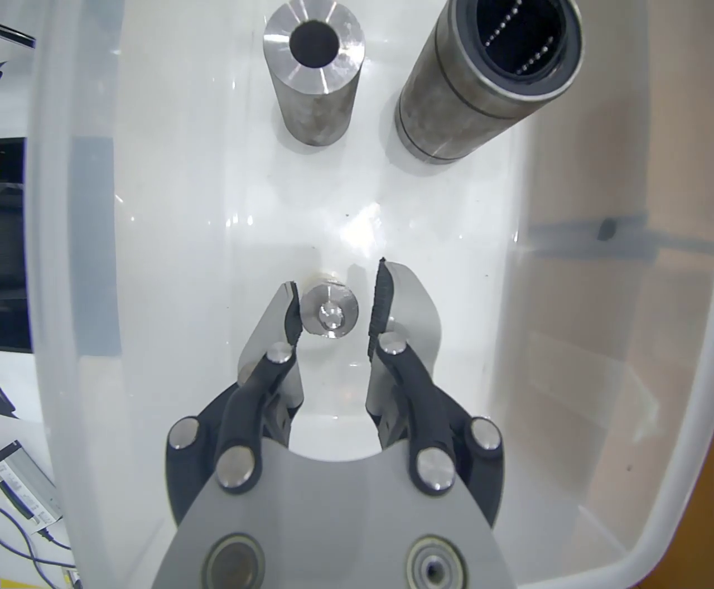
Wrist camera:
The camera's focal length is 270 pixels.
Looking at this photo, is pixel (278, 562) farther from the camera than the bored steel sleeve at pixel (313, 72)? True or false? false
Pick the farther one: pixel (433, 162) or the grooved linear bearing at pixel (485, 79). pixel (433, 162)
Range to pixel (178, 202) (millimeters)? 145 millimeters
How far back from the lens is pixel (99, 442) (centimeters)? 16.3 centimeters
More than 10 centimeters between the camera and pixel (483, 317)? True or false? true
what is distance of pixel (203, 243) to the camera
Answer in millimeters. 149 millimeters
